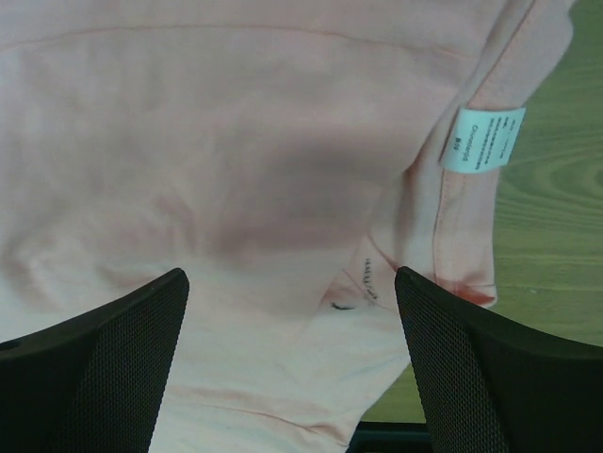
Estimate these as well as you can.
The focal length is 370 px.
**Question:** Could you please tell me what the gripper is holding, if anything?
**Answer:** The gripper doesn't appear to be holding anything; its jaws are open over a pale pink cloth.

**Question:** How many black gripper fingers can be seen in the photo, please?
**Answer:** Two fingers

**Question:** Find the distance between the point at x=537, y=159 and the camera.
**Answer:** 16.3 cm.

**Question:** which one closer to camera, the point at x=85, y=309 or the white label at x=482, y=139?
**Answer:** The white label at x=482, y=139.

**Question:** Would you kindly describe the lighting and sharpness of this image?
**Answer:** The lighting is rather dim and the image is somewhat soft, with little fine detail.

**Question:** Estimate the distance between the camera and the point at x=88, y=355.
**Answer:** 8.2 cm.

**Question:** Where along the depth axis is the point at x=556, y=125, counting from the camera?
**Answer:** 15.5 cm.

